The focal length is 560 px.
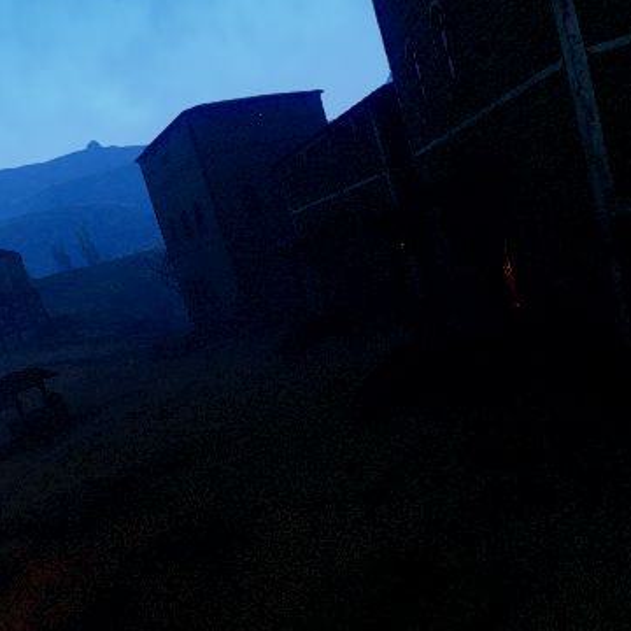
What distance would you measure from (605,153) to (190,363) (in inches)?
779

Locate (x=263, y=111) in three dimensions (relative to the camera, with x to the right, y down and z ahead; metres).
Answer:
(-2.75, -10.46, 28.75)

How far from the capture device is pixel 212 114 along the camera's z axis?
27.2 meters

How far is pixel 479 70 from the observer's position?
401 inches

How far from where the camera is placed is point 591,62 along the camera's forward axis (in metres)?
7.53

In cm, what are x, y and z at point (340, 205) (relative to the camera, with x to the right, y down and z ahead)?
(84, -395, 2039)

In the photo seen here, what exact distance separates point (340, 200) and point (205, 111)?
10791 millimetres

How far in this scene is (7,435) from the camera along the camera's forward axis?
20.4m

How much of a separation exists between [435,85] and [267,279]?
17.2 metres

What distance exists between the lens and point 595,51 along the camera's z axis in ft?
24.7

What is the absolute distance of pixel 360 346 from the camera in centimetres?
1673

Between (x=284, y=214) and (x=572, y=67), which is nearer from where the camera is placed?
(x=572, y=67)

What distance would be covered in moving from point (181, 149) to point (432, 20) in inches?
746

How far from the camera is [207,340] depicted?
30748 millimetres

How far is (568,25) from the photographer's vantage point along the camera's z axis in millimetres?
7442

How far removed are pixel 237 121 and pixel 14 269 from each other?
20.1m

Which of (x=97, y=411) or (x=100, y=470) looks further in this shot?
(x=97, y=411)

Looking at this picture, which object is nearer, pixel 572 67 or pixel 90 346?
pixel 572 67

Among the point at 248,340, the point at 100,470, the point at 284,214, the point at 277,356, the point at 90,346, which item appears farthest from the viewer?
the point at 90,346

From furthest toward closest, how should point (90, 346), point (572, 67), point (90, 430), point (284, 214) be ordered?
point (90, 346) > point (284, 214) > point (90, 430) > point (572, 67)

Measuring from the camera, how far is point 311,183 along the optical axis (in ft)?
71.8

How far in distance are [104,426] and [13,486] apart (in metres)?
3.61

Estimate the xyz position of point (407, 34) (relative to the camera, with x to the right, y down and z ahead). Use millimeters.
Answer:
(2066, -6478, 13179)
